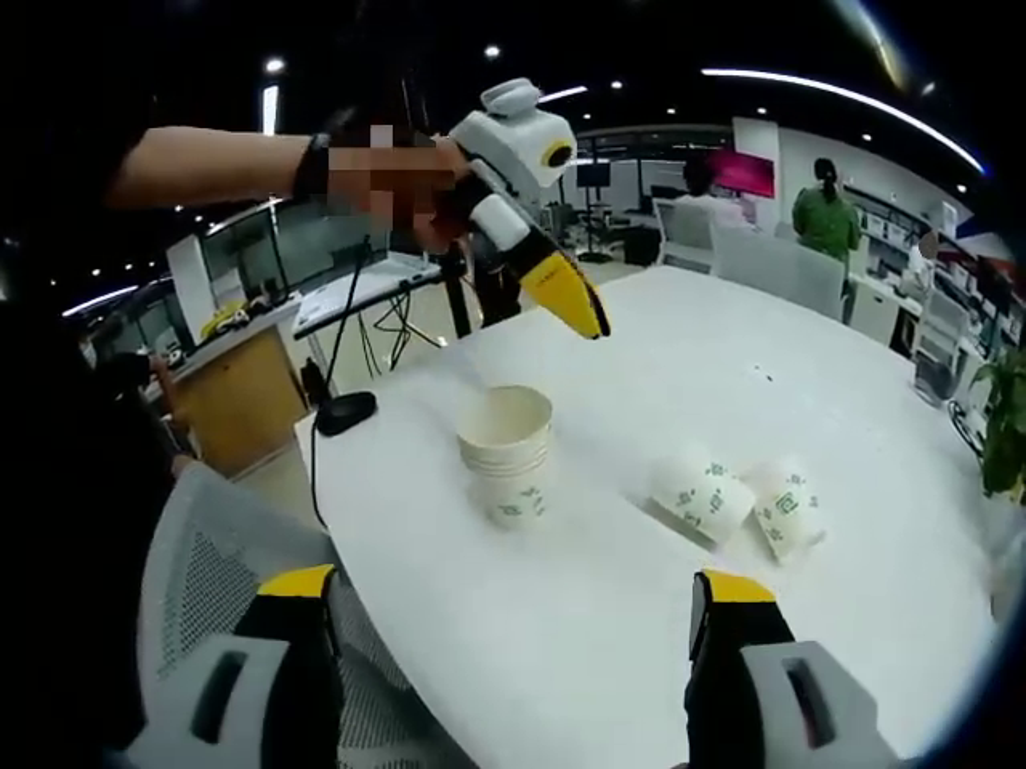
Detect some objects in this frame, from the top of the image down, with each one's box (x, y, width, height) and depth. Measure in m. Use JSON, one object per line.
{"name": "pink screen monitor", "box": [709, 149, 65, 48], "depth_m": 1.690}
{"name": "white office chair", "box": [654, 200, 61, 72], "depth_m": 1.477}
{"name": "wooden cabinet", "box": [178, 327, 128, 150], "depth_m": 1.375}
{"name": "white paper cup", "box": [457, 386, 96, 88], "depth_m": 0.259}
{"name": "black computer mouse", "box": [314, 391, 63, 46], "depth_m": 0.439}
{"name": "white paper cup", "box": [652, 447, 103, 98], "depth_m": 0.233}
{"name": "white paper cup", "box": [744, 457, 82, 104], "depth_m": 0.198}
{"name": "white paper cup", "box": [473, 460, 77, 69], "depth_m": 0.257}

